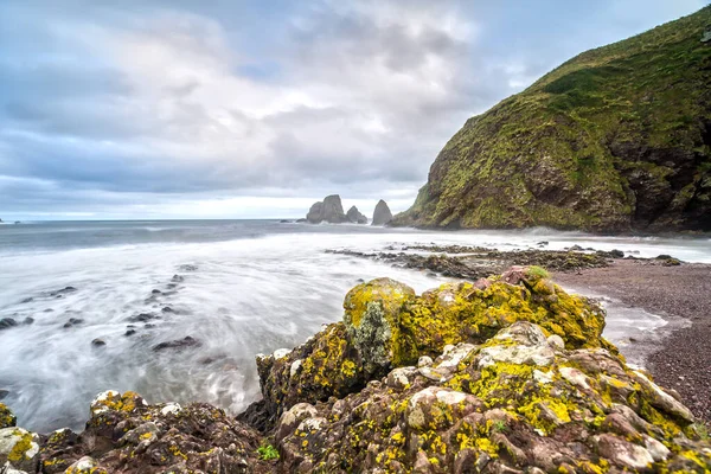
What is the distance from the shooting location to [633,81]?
5397 centimetres

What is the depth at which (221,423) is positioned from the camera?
471 centimetres

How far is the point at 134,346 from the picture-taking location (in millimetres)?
11148

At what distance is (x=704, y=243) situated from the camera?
31.4m

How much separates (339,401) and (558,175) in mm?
56313

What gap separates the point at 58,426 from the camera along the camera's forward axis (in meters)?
7.34

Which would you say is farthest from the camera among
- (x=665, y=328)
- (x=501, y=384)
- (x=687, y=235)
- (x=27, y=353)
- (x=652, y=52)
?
(x=652, y=52)

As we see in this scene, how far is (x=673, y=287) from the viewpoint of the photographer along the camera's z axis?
1346 cm

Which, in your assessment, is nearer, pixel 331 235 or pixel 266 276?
pixel 266 276

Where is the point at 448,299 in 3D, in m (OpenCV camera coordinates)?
(1.90, 1.27, 6.43)

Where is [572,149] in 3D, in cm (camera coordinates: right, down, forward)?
(3517, -1409, 5103)

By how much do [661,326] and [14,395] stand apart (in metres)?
18.1

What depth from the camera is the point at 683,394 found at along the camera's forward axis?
529cm

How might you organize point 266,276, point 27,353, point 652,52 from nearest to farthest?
point 27,353
point 266,276
point 652,52

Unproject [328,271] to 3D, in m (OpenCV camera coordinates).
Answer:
(-2.09, 2.74, 24.70)

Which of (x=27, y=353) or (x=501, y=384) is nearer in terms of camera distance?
(x=501, y=384)

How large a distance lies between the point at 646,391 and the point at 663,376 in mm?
4853

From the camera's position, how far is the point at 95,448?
4.14m

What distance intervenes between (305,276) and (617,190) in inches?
1848

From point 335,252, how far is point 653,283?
1076 inches

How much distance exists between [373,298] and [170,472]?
3980 mm

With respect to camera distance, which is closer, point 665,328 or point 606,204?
point 665,328

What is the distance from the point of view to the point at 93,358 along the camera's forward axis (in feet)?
34.5
